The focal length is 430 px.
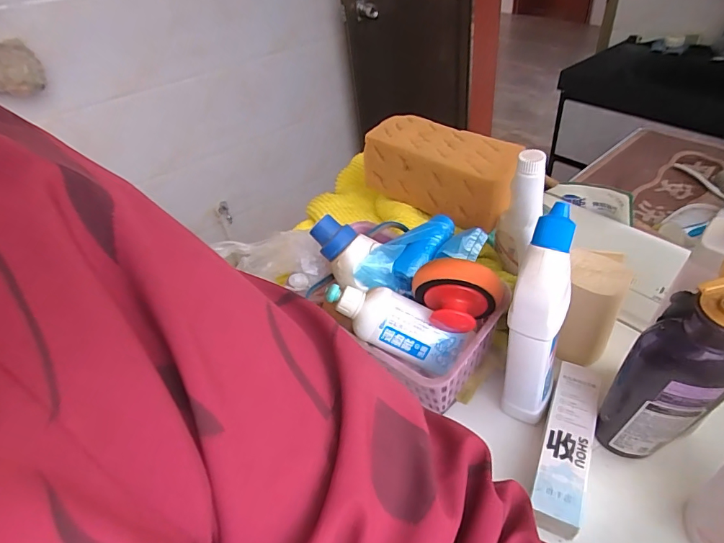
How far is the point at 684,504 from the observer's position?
0.378 m

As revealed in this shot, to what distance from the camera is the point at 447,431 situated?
229 mm

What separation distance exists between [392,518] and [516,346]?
248mm

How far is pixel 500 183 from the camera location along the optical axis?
530 millimetres

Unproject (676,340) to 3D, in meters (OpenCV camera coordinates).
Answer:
(0.236, 0.052, 0.302)

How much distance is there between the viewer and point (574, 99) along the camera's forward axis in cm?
141.6

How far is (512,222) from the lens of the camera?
1.738 ft

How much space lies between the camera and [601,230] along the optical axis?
0.591 m

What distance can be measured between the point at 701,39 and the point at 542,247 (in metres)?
1.721

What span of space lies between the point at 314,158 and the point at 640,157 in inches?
54.29

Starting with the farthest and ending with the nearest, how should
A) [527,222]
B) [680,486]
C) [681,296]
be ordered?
1. [527,222]
2. [680,486]
3. [681,296]

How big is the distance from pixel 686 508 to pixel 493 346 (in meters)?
0.244

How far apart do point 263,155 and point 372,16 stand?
0.755 m

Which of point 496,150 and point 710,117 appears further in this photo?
point 710,117

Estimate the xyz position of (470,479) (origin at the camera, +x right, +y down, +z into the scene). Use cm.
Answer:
(5.5, 10.5, 21.4)

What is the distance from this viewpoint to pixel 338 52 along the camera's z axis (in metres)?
1.907

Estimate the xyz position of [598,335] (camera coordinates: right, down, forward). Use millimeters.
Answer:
(267, 72, 462)

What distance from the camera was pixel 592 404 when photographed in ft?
1.406

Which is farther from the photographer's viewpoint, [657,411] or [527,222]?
[527,222]

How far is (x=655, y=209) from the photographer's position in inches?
31.26

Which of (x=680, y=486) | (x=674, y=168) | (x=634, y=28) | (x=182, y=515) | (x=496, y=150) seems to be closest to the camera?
(x=182, y=515)

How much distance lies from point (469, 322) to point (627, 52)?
1.757 meters

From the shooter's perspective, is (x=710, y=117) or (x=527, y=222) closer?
(x=527, y=222)
